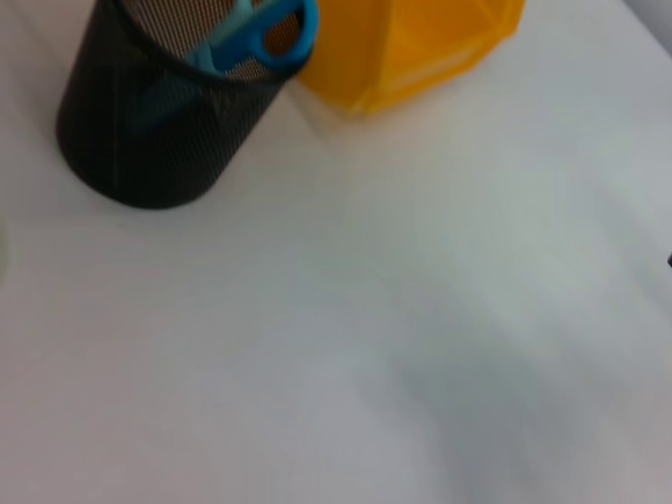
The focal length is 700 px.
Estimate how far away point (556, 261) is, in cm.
47.1
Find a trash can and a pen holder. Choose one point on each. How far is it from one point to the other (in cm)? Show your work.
Trash can: at (406, 17), depth ~ 48.1 cm
Pen holder: at (145, 122), depth ~ 28.4 cm
Gap in the image plane ~ 15.4 cm
Depth gap = 48.1 - 28.4 = 19.7 cm
Straight-line distance = sqrt(gap in the image plane**2 + depth gap**2) = sqrt(15.4**2 + 19.7**2) = 25.0 cm
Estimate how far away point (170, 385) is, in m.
0.301
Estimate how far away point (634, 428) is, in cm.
43.6
